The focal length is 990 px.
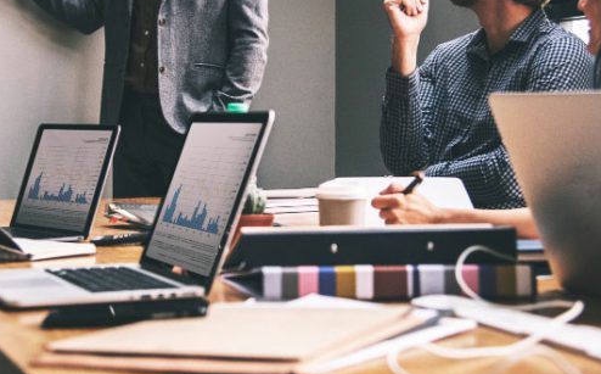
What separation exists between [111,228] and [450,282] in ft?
3.06

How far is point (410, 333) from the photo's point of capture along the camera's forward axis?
850 mm

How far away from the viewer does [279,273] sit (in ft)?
3.42

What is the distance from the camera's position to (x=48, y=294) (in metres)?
1.06

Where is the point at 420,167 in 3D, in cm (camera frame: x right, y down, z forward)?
(30, -5, 251)

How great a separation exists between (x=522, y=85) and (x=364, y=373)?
69.1 inches

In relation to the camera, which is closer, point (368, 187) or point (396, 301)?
point (396, 301)

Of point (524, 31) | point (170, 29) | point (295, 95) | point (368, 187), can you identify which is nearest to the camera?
point (368, 187)

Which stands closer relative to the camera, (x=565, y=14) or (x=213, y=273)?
(x=213, y=273)

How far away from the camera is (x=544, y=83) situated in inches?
90.9

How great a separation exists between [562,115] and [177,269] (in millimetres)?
554

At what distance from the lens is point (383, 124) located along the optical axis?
249cm

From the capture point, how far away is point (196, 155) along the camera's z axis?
51.9 inches

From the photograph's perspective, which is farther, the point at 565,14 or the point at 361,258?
the point at 565,14

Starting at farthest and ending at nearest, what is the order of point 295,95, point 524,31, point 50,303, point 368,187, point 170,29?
point 295,95 > point 170,29 > point 524,31 > point 368,187 > point 50,303

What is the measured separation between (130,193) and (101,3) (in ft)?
2.02

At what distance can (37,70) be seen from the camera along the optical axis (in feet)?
10.3

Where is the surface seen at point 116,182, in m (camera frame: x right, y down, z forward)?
(-0.59, -0.02, 3.13)

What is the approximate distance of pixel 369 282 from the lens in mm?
1048

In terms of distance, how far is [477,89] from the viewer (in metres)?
2.50

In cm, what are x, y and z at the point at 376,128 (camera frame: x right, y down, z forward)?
(35, -27, 462)

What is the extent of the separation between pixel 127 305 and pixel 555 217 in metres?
0.48

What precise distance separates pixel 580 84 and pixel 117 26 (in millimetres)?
1480
